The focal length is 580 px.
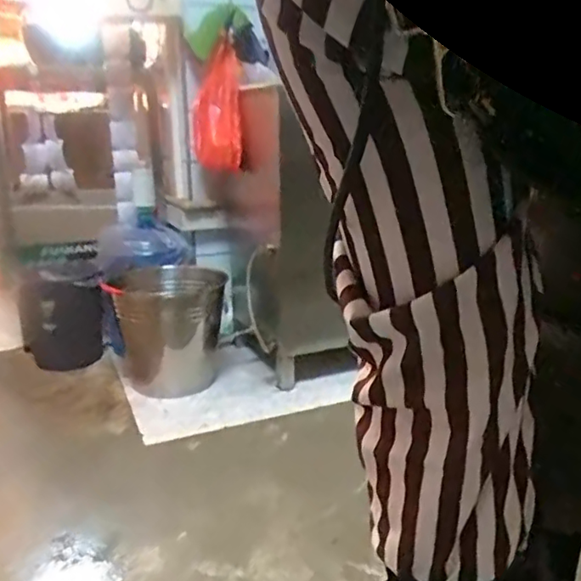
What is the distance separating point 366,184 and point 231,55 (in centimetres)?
151.0

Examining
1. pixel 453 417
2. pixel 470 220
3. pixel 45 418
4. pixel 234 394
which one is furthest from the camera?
pixel 234 394

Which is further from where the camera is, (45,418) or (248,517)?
(45,418)

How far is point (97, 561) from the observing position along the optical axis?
954 mm

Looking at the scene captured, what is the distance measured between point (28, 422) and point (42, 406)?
0.240 feet

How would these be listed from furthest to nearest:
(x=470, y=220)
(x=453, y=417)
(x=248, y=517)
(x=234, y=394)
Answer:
(x=234, y=394), (x=248, y=517), (x=453, y=417), (x=470, y=220)

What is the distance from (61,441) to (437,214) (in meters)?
1.242

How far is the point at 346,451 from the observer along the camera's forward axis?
1210 millimetres

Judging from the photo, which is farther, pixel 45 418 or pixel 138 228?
pixel 138 228

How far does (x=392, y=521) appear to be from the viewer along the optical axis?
1.008 feet

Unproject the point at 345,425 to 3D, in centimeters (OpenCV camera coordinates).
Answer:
(12.4, 30.7, 130.7)

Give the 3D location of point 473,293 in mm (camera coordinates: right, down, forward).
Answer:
(78, 1, 245)

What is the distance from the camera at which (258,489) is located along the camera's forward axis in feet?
3.706

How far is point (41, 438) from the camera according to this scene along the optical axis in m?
1.282

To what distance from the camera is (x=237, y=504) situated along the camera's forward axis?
1088 millimetres

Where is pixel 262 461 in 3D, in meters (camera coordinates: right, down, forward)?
(-0.059, 0.365, 1.228)

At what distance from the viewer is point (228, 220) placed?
1680 millimetres

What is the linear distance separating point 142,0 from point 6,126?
2.910 ft

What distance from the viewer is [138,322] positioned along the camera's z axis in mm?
1527

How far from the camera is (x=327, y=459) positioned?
3.945 ft

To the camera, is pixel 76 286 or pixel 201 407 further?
pixel 76 286

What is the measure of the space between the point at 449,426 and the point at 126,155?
1.684m

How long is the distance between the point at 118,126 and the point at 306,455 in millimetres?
1181
